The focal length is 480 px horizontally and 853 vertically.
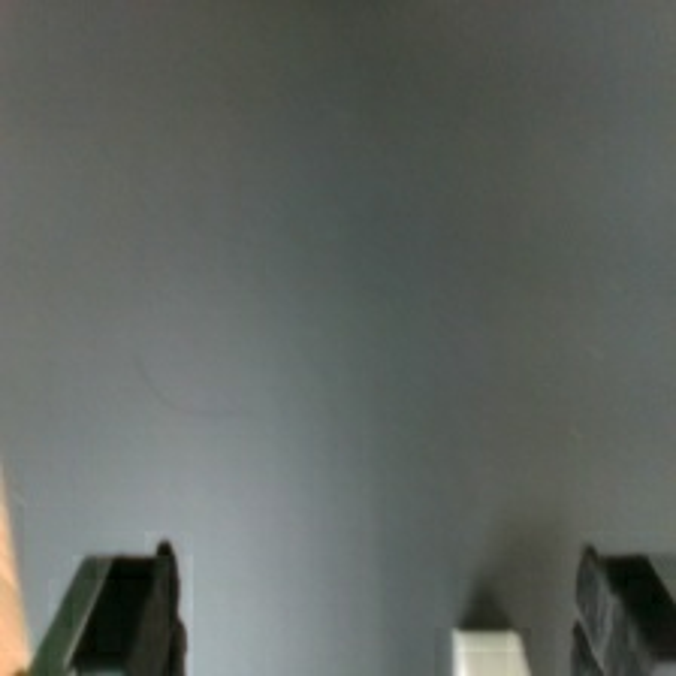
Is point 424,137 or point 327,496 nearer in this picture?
point 424,137

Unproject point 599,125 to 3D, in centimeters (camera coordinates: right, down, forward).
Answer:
(7.4, -3.4, 13.9)

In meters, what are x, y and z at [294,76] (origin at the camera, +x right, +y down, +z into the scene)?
(-0.015, -0.043, 0.142)

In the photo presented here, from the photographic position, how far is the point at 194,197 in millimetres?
150

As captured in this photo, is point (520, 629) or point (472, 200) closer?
point (472, 200)

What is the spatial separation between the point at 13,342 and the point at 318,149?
111 millimetres

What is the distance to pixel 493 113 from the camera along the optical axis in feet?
0.46

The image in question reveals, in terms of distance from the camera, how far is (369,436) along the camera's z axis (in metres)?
0.16

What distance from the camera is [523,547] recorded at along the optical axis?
0.16 metres

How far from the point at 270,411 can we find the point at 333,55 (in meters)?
0.07

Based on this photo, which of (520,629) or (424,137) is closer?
(424,137)

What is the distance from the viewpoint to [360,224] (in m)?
0.15

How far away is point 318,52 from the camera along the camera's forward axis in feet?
0.46

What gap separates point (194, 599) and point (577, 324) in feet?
0.46

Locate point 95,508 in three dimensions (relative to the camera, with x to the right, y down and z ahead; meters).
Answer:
(-0.088, 0.035, 0.170)

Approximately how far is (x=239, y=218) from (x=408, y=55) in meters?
0.06

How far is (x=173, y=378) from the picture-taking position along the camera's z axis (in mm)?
160

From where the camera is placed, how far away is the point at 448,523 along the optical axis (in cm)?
16.2

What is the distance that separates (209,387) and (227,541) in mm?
33

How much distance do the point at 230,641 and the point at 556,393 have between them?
12.3 cm

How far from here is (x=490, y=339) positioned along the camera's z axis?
0.15 m
